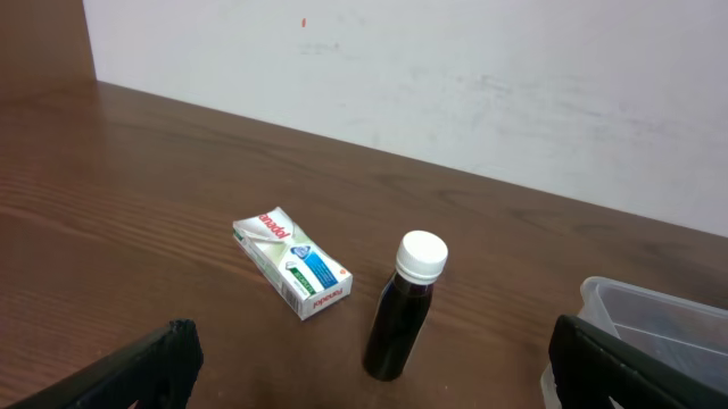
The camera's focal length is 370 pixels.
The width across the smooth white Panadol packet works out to 48 millimetres.
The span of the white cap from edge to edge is 29 millimetres.
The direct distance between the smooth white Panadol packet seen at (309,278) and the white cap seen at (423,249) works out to 112 millimetres.
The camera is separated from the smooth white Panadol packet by 295 millimetres.
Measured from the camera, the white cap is 222 millimetres away.
